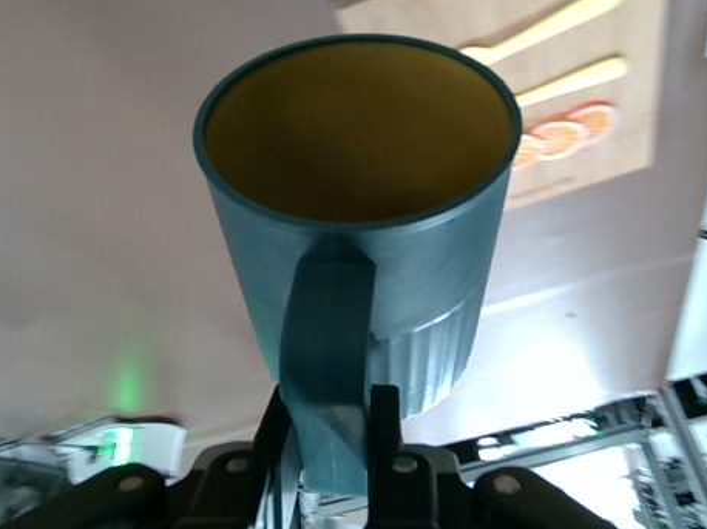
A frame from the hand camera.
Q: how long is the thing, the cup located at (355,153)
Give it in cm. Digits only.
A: 11.0
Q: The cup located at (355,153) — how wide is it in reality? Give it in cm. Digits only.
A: 6.7
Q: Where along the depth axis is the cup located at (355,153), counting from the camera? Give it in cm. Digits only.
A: 18.4
